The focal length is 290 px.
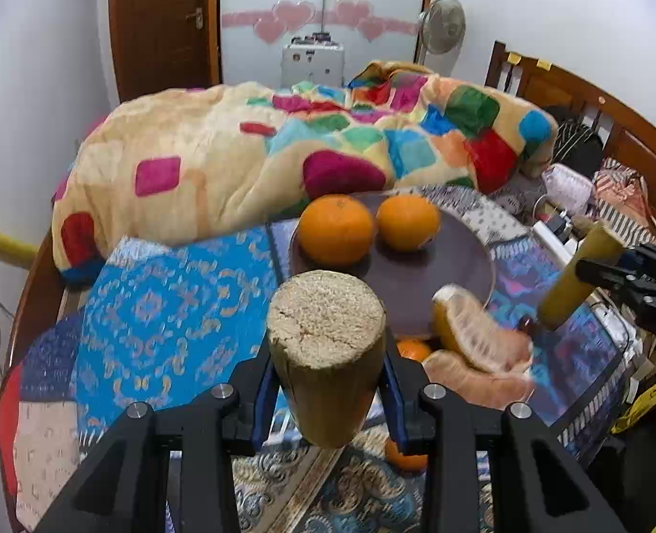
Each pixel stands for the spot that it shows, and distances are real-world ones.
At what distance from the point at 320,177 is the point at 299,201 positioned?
0.050m

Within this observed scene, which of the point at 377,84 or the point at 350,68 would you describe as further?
the point at 350,68

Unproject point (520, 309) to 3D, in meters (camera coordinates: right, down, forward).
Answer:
(0.191, 0.043, 0.243)

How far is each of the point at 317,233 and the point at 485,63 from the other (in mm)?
1839

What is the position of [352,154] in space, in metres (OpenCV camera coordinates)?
(0.041, -0.192, 0.479)

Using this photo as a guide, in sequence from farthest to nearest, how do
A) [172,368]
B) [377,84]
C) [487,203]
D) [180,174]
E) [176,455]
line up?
[377,84] > [180,174] > [487,203] > [172,368] > [176,455]

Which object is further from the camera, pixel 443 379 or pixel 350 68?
pixel 350 68

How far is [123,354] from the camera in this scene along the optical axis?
0.641 feet

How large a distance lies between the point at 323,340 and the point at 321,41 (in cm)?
185.7

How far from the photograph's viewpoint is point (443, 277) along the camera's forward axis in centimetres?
26.2

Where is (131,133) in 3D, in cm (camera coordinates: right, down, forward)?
(-41.8, -27.9, 47.1)

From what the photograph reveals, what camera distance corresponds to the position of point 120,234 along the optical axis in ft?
1.424

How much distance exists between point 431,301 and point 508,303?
9.0 cm

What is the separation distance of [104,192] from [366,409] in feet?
1.939

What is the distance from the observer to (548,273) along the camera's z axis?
0.899 ft

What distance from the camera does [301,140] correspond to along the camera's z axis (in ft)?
1.527

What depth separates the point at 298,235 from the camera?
254 millimetres

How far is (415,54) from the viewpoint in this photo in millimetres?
1645

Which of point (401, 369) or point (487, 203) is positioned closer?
point (401, 369)

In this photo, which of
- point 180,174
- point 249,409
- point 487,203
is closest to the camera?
point 249,409

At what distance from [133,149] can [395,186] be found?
0.538 meters

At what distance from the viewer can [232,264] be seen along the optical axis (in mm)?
272

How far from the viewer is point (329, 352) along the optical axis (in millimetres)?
77
